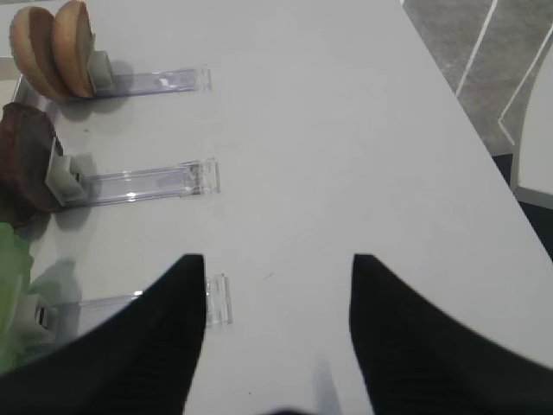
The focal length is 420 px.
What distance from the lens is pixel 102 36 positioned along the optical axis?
0.533 m

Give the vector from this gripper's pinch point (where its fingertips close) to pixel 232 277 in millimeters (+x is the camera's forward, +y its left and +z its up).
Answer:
(225, 38, -44)

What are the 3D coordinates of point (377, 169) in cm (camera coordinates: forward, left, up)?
(41.1, -9.6, 2.5)

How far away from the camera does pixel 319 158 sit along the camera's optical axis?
0.419 metres

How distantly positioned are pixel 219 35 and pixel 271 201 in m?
0.262

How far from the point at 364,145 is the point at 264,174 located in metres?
0.106

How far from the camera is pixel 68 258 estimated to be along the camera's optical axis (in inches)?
14.02

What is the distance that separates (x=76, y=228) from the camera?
373 mm

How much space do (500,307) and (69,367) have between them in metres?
0.345

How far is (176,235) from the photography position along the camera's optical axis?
37.0 cm

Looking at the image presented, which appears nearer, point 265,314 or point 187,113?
point 265,314

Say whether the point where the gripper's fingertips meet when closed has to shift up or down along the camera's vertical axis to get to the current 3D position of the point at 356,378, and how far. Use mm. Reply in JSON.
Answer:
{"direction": "down", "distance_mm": 107}

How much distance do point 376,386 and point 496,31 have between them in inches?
80.83

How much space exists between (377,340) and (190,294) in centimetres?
4.5

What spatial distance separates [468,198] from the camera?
0.391 metres

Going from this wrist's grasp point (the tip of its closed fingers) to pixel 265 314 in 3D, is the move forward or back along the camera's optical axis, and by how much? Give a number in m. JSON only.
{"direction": "forward", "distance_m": 0.207}

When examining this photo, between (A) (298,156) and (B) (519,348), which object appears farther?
(A) (298,156)

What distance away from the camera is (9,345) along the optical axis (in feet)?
0.911

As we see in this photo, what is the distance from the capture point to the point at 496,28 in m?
1.809

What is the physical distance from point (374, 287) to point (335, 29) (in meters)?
0.502

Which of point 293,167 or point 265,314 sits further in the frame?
point 293,167

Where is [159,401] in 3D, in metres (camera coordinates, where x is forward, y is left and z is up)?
(0.078, 0.022, -0.038)

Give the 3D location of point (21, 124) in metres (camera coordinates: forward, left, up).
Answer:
(0.324, 0.196, 0.053)

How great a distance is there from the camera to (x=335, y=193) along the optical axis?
396 mm

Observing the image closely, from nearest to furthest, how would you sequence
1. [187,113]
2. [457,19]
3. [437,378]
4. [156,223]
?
[437,378] → [156,223] → [187,113] → [457,19]

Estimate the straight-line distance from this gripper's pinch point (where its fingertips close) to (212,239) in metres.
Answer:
0.252

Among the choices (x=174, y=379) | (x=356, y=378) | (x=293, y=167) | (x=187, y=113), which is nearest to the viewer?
(x=174, y=379)
